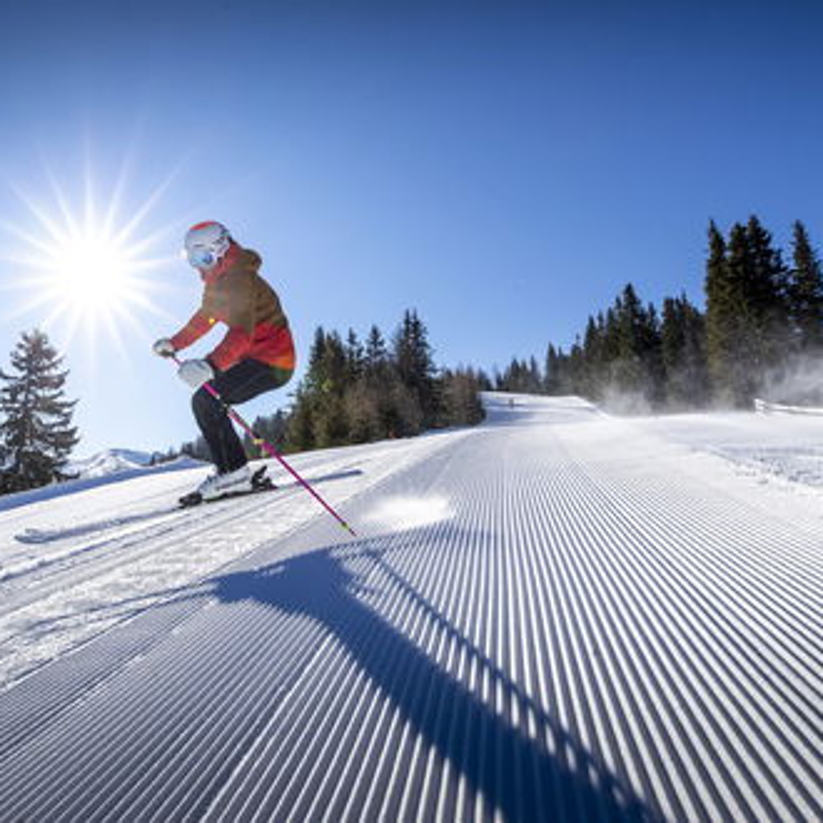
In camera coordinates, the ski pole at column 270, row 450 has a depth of 2.87 m.
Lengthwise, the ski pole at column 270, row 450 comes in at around 1.31 m.
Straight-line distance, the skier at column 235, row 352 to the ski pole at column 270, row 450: 0.53 m.
